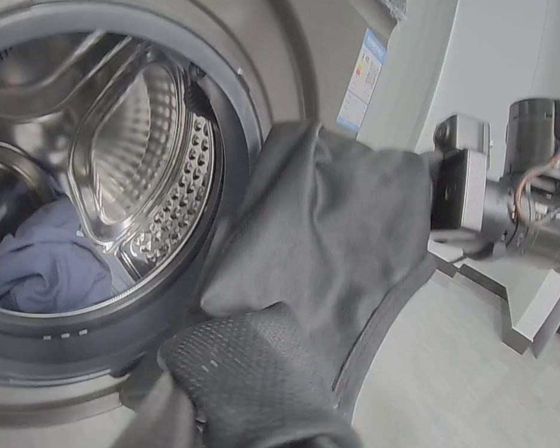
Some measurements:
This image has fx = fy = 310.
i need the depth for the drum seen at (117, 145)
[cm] 45.0 centimetres.
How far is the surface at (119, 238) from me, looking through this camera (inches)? 20.6 inches.
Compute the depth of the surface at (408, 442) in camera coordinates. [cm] 68.7 centimetres.
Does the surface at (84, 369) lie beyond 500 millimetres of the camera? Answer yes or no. No.
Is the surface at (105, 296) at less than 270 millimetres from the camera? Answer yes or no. No.
